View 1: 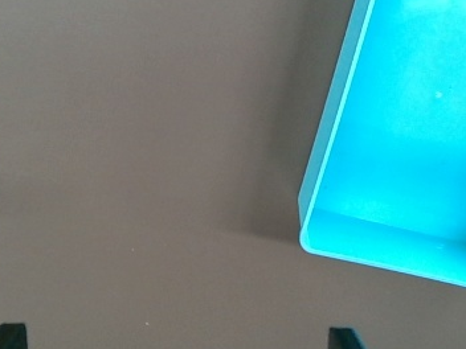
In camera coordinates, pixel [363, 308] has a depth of 60.9 centimeters.
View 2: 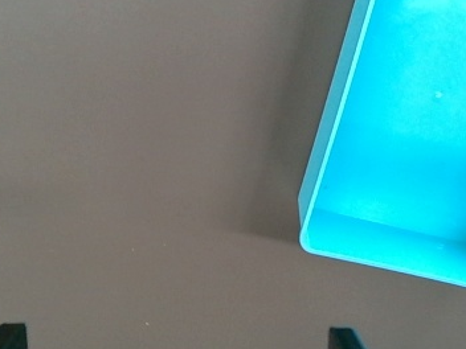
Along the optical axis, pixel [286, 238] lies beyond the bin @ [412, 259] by 7.7 centimeters.
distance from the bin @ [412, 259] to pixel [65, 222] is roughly 37.2 centimeters
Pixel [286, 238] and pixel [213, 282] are 9.9 centimeters apart.
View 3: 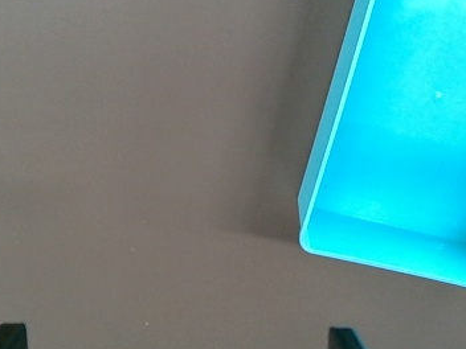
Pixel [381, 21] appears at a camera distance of 51.5 centimeters.
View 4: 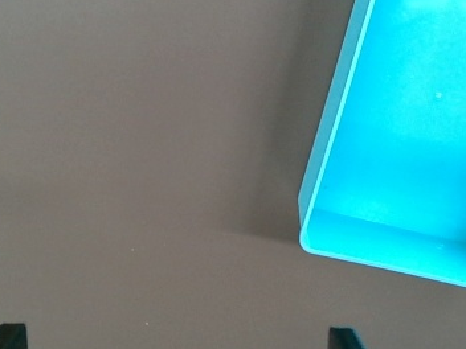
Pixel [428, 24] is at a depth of 51.5 centimeters.
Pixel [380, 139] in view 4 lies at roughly 55.0 centimeters from the camera.
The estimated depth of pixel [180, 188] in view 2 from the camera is 56.7 centimeters.
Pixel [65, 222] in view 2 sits 57.8 centimeters from the camera.
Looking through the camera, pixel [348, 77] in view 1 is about 39.9 centimeters away.
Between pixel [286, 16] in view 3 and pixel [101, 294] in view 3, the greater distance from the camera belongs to pixel [101, 294] in view 3.
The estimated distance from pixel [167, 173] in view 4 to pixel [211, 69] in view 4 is 12.4 centimeters.
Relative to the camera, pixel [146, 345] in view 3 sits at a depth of 62.5 centimeters.
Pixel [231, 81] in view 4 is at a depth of 53.2 centimeters.
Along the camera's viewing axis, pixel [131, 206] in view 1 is 57.3 centimeters out.
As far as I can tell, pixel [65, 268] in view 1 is 59.5 centimeters from the camera.
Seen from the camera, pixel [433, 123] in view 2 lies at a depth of 54.5 centimeters.
